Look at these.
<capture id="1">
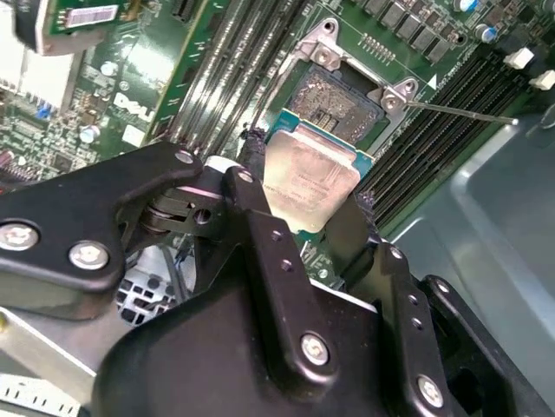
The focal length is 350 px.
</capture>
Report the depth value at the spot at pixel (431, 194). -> 9.1 inches
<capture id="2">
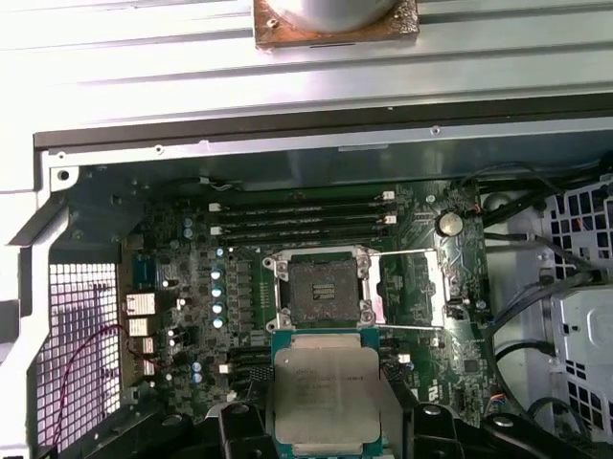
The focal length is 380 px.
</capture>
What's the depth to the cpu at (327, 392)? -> 6.0 inches
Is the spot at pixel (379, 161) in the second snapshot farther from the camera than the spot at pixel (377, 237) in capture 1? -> yes
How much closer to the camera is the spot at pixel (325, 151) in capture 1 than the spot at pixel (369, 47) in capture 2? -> 8.8 inches
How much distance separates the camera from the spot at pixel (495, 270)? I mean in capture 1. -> 6.6 inches
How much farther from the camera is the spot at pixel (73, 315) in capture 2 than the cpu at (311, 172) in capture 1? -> 3.8 inches
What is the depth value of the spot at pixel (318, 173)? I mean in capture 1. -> 5.7 inches
